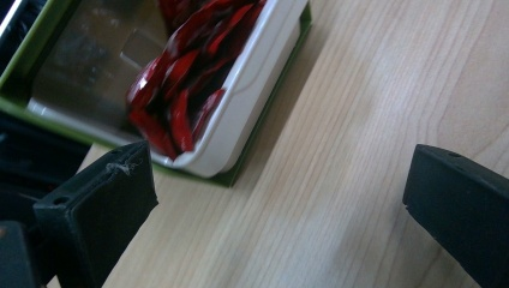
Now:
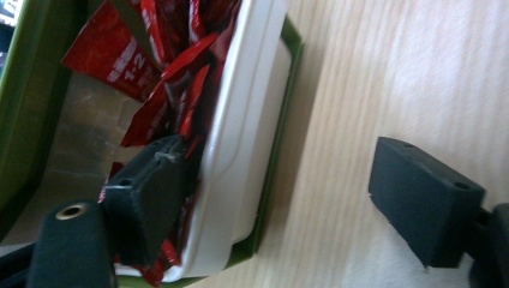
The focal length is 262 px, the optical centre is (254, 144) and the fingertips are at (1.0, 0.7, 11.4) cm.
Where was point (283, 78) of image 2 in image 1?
[291, 46]
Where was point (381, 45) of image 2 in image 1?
[375, 36]
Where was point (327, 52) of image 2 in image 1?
[331, 34]
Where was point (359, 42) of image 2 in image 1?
[358, 31]
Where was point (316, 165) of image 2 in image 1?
[303, 118]
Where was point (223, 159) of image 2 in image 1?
[245, 80]
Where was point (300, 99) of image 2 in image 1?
[299, 68]
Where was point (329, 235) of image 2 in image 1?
[303, 170]
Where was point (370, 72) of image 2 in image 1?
[362, 55]
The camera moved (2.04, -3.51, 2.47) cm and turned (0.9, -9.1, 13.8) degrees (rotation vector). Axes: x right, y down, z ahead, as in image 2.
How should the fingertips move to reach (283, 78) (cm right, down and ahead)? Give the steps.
Same point in image 1: (291, 46)
Lens distortion: small
Corrected for the turn = (291, 46) rotated by (-0.9, 9.1, -13.8) degrees = (309, 37)
Parallax in y = 37 - 78 = -41 px
Pixels from centre = 37 - 144 = -107 px
Depth = (focal length * move down - pixels from centre * move ahead) / parallax = (262 * (-3.51) - (-107) * 2.47) / (-41) = (-919.62 - (-264.29)) / (-41) = -655.33 / (-41) = 16.0 cm
Right of the camera = (x - centre x) * depth / focal length = (283 - 254) * 16.0 / 262 = 1.8 cm
Down from the camera = (y - centre y) * depth / focal length = (78 - 144) * 16.0 / 262 = -4.0 cm
From the fingertips = (right, down, depth) - fingertips = (1.8, -4.0, 16.0) - (1.0, 0.7, 11.4) = (0.8, -4.7, 4.6) cm
Is that point where the fingertips would close? no
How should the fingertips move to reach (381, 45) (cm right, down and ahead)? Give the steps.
Same point in image 1: (375, 36)
Lens distortion: small
Corrected for the turn = (375, 36) rotated by (-0.9, 9.1, -13.8) degrees = (396, -1)
Parallax in y = -1 - 45 = -46 px
Pixels from centre = -1 - 144 = -145 px
Depth = (focal length * move down - pixels from centre * move ahead) / parallax = (262 * (-3.51) - (-145) * 2.47) / (-46) = (-919.62 - (-358.15)) / (-46) = -561.47 / (-46) = 12.2 cm
Right of the camera = (x - centre x) * depth / focal length = (381 - 254) * 12.2 / 262 = 5.9 cm
Down from the camera = (y - centre y) * depth / focal length = (45 - 144) * 12.2 / 262 = -4.6 cm
From the fingertips = (right, down, depth) - fingertips = (5.9, -4.6, 12.2) - (1.0, 0.7, 11.4) = (4.9, -5.3, 0.8) cm
Is that point where the fingertips would close? no
